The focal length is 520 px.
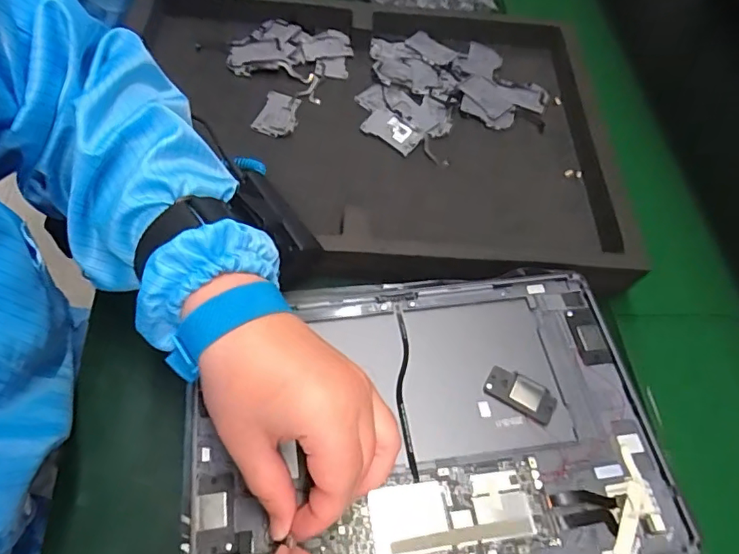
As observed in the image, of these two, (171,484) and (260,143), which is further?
(260,143)

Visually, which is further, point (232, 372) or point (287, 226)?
point (287, 226)

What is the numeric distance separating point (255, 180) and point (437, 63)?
0.256 meters

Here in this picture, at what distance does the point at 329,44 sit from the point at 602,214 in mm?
293

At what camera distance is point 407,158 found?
44.2cm

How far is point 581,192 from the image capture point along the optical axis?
445 millimetres

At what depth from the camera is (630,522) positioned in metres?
0.285

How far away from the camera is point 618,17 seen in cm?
108.5

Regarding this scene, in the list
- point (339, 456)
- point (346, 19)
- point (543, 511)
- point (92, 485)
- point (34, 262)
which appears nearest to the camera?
point (339, 456)

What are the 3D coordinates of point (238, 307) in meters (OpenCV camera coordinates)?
(-0.064, 0.014, 0.248)

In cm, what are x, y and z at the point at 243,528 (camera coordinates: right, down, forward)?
(-6.5, 12.8, 26.9)

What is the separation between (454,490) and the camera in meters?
0.285

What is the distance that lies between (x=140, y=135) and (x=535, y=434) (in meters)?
0.276

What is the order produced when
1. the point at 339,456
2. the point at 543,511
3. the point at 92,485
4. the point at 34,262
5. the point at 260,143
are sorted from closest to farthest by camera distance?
the point at 339,456
the point at 34,262
the point at 543,511
the point at 92,485
the point at 260,143

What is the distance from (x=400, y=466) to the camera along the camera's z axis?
0.290 metres

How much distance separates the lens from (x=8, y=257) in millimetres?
236

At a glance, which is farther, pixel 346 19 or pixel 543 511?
pixel 346 19

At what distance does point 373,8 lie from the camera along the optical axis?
488 millimetres

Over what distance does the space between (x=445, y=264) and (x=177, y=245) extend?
0.192 meters

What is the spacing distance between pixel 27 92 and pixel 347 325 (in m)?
0.214

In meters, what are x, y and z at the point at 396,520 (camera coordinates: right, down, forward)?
(0.014, 0.125, 0.274)

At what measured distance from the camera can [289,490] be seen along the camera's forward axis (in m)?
0.245

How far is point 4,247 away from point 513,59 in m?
0.476
